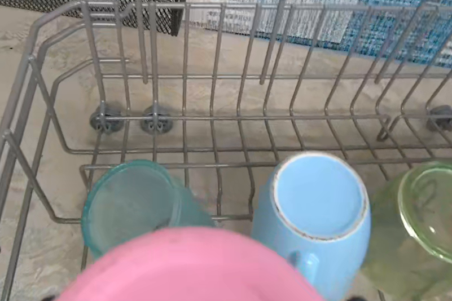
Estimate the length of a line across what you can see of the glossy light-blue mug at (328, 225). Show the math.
Real span: about 7.2 cm
Edge pixels: (270, 175), (364, 256)
Span in the image = sqrt((364 - 270)^2 + (256 - 175)^2) = 124 px
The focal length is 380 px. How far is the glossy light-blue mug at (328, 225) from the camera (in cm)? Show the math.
Depth = focal length * real span / span in the image = 380 * 7.2 / 124 = 22.1 cm
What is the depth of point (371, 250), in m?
0.279
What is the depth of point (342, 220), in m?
0.220
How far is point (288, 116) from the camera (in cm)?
44.3
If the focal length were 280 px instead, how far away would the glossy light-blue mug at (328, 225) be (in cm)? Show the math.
Depth = focal length * real span / span in the image = 280 * 7.2 / 124 = 16.3 cm
